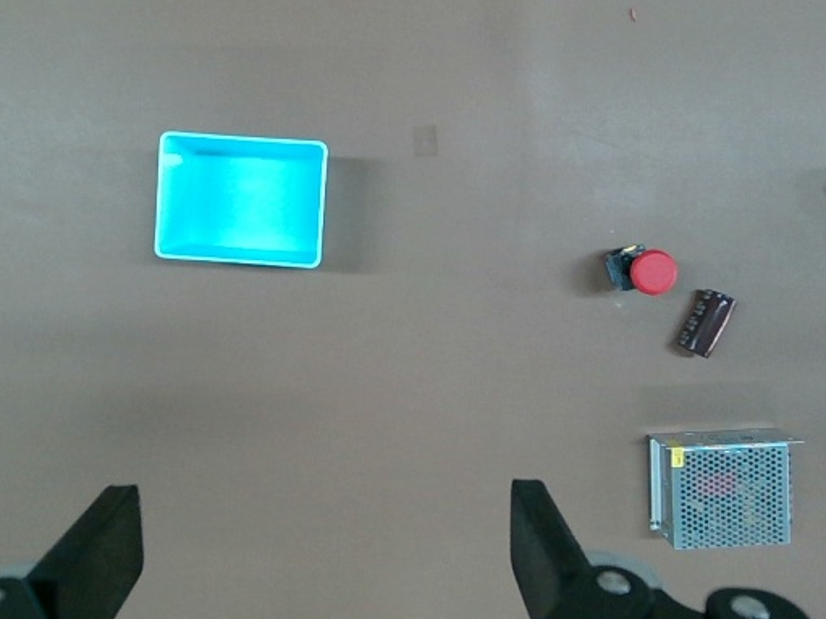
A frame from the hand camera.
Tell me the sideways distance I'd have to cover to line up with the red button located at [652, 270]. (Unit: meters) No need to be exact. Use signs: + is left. -0.25
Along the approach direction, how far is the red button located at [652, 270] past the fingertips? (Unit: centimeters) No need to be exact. 37
